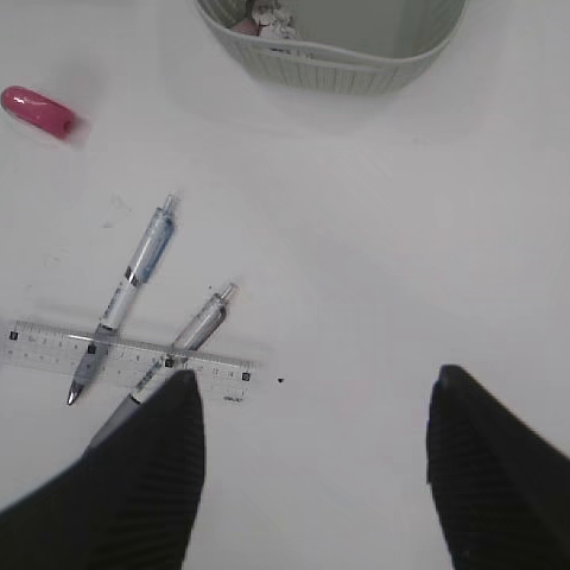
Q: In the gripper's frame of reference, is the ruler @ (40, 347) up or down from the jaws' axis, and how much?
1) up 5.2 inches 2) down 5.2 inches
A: 2)
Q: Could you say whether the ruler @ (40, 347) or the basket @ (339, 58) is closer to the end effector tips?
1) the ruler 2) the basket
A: 2)
